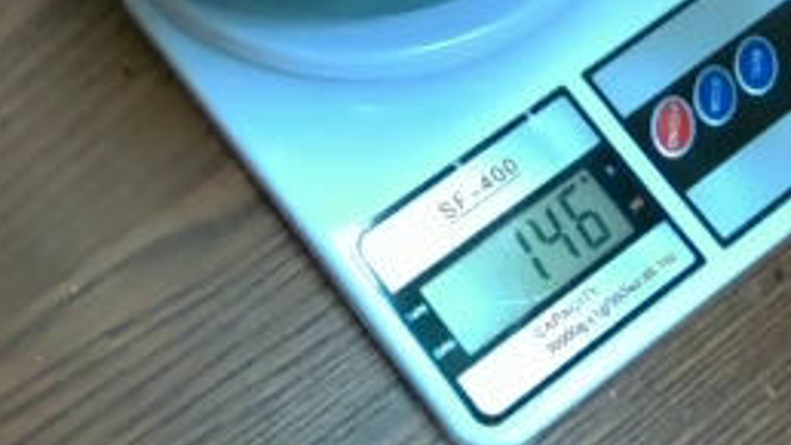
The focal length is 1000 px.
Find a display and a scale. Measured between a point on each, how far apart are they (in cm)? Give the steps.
Display: at (565, 231), depth ~ 24.0 cm
Scale: at (614, 118), depth ~ 24.7 cm
Difference across the image ~ 3.1 cm
Depth difference = 24.7 - 24.0 = 0.7 cm
Straight-line distance = sqrt(difference across the image**2 + depth difference**2) = sqrt(3.1**2 + 0.7**2) = 3.2 cm
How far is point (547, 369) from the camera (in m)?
0.231
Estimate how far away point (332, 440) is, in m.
0.241
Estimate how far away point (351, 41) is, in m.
0.234
